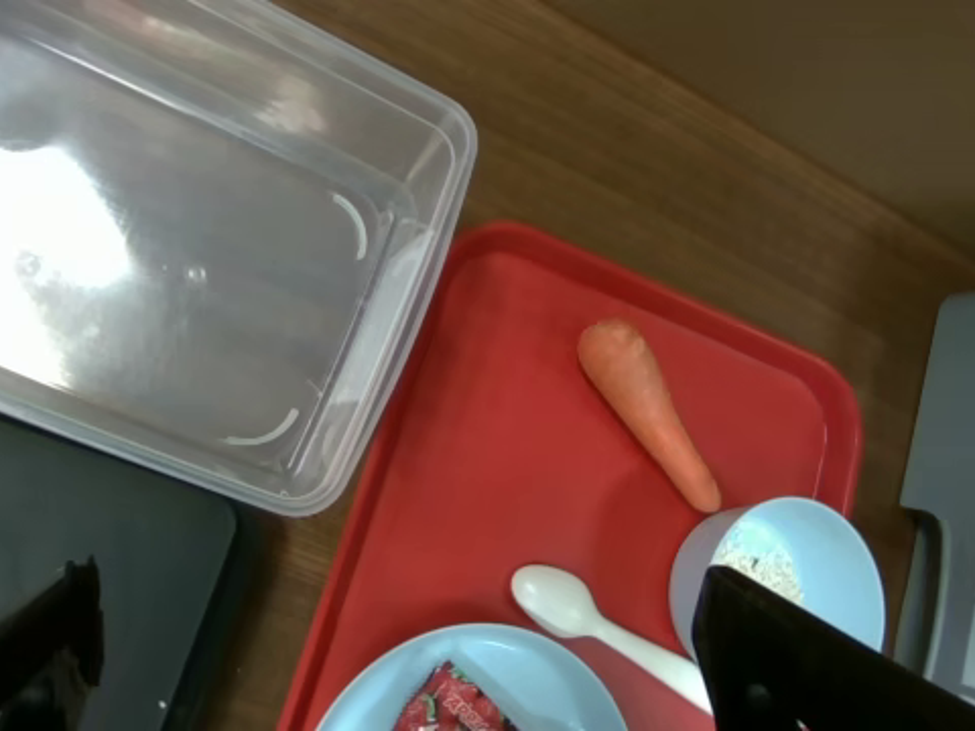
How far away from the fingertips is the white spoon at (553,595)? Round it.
The white spoon at (553,595) is 11 inches away.
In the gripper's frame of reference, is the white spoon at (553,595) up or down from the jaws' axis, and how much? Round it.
Move 8 inches down.
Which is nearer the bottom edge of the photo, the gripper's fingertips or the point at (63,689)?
The point at (63,689) is nearer the bottom of the photo than the gripper's fingertips.
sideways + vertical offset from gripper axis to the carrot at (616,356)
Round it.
The gripper should go 5 inches right and 3 inches down.
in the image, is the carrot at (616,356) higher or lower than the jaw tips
In the image, the carrot at (616,356) appears higher than the jaw tips.
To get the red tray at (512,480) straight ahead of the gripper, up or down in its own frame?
Move the gripper down.
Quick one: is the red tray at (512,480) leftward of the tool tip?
no
